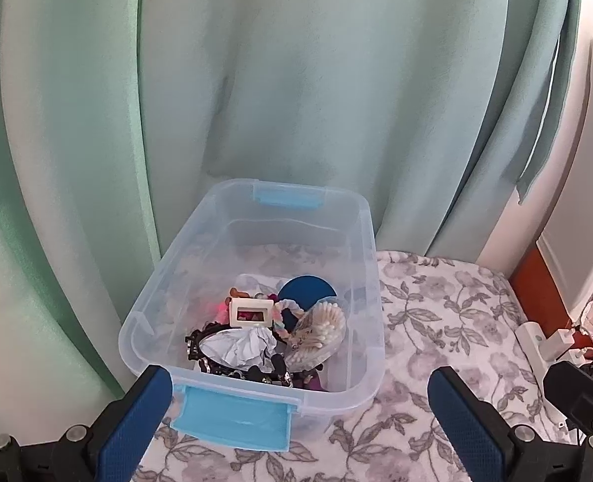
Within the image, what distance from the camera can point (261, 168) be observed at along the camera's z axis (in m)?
0.43

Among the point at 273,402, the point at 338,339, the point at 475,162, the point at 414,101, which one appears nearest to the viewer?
the point at 273,402

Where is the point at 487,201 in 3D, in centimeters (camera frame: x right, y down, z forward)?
(31.7, -7.6, 43.8)

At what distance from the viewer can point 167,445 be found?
0.872 ft

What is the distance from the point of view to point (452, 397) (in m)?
0.08

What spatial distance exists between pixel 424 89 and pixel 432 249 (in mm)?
294

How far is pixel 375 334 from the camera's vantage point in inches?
8.90

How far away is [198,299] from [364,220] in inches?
8.59

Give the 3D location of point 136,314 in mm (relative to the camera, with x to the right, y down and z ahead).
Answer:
(-136, 58, 228)

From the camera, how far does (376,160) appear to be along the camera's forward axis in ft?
1.45

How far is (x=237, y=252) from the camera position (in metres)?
0.47

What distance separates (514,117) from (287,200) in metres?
0.35

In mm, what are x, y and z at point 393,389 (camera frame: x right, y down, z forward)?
(124, 184, 340)

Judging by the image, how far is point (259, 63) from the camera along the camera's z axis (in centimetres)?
32.8

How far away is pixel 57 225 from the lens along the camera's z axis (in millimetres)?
225

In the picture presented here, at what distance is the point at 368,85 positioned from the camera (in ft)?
1.16

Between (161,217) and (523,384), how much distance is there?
24.62 inches

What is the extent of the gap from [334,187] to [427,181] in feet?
0.46

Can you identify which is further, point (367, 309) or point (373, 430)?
point (373, 430)

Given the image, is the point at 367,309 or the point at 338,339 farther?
the point at 338,339

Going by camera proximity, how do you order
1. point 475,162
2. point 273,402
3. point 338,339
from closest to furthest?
point 273,402 < point 338,339 < point 475,162

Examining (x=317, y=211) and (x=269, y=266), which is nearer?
(x=317, y=211)

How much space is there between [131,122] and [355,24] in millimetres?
298
